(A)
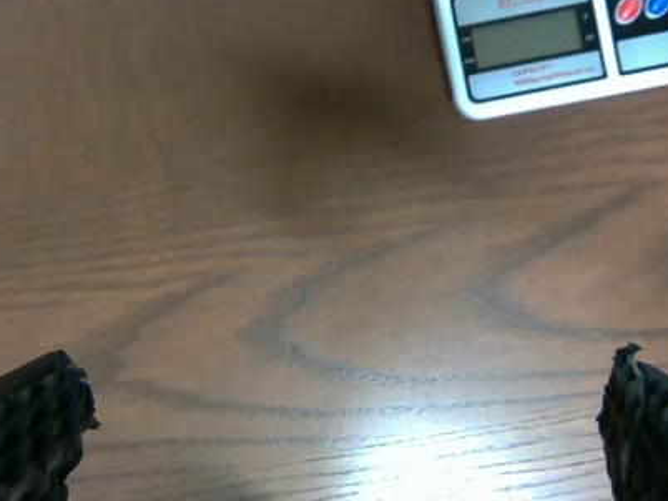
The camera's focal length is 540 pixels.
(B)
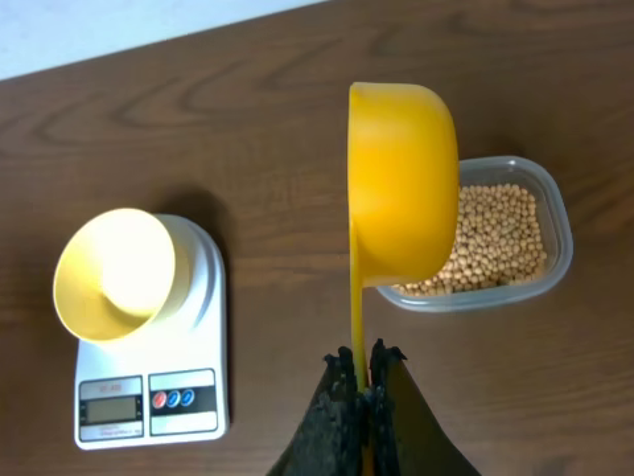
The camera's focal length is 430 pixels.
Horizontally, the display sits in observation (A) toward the right.
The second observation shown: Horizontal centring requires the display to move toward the right.
